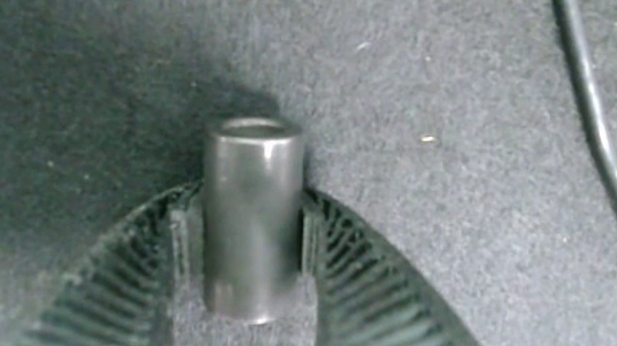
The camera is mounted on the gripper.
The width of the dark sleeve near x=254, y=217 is 1.9 cm.
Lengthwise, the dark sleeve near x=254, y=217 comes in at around 3.9 cm.
